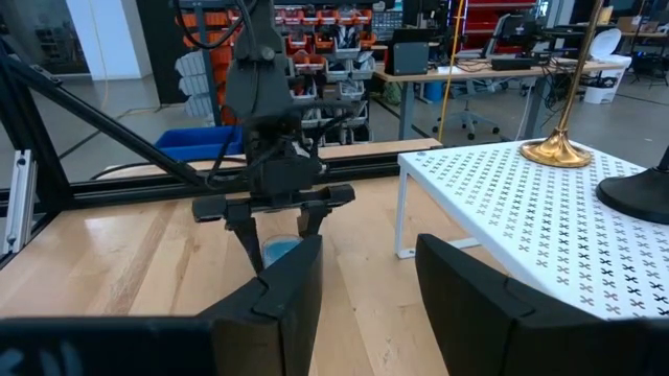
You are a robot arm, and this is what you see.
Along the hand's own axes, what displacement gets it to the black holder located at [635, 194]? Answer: right by 221 millimetres / down by 40 millimetres / forward by 146 millimetres
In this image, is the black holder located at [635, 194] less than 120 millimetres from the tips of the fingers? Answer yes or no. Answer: no
